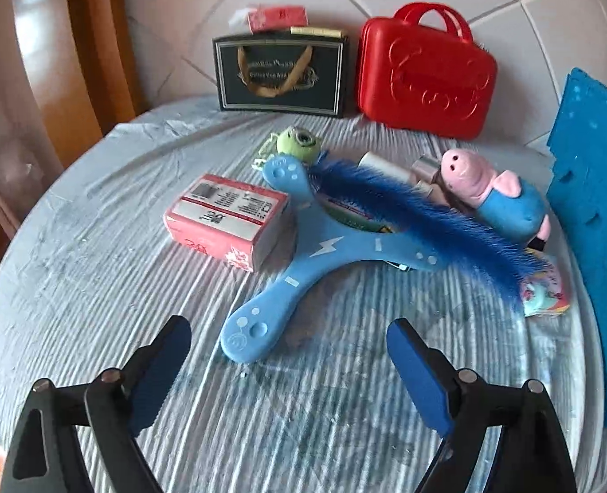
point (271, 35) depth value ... 16.4 in
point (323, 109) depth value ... 20.8 in
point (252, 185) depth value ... 11.9 in
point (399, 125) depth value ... 20.0 in
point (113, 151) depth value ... 18.1 in
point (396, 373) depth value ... 8.7 in
